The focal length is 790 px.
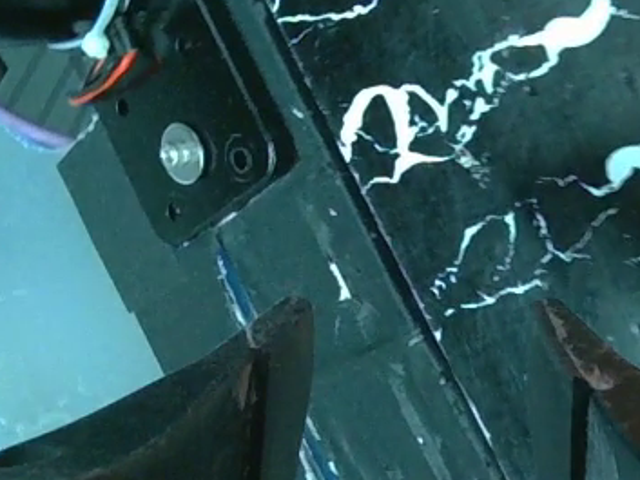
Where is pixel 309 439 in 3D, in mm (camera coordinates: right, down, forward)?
(-3, 66, 269)

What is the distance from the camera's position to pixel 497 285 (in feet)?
0.671

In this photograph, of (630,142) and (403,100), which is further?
(403,100)

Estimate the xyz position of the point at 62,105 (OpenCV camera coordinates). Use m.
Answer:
(-0.097, -0.052, 0.321)

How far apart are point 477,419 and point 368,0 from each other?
0.393ft

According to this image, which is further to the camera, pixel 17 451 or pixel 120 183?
pixel 120 183

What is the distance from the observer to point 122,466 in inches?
2.85

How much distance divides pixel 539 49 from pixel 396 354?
102 mm

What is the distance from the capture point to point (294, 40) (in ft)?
0.755

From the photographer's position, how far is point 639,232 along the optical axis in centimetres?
17.4

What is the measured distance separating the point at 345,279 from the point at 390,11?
83 millimetres

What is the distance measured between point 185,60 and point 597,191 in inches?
5.43

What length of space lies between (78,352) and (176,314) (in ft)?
0.244

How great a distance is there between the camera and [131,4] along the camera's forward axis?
10.01 inches

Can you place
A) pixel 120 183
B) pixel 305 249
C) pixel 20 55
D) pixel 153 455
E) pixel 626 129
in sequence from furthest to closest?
pixel 20 55 → pixel 120 183 → pixel 305 249 → pixel 626 129 → pixel 153 455

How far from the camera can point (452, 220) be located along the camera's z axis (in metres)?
0.209

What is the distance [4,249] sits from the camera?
371 mm

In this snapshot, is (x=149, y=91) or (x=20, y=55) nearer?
(x=149, y=91)

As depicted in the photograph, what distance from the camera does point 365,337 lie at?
244 millimetres

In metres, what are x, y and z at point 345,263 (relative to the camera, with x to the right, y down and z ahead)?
(0.009, 0.007, 0.243)

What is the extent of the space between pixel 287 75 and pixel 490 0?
72mm

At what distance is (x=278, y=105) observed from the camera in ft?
0.798

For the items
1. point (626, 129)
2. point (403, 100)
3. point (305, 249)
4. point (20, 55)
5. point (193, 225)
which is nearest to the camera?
point (626, 129)
